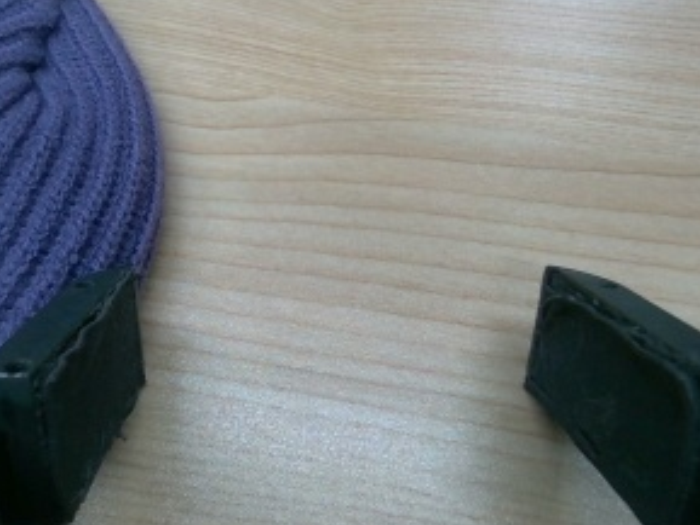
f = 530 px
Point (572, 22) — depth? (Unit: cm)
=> 15.9 centimeters
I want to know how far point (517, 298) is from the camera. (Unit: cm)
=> 11.3 centimeters
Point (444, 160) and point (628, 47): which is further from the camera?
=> point (628, 47)
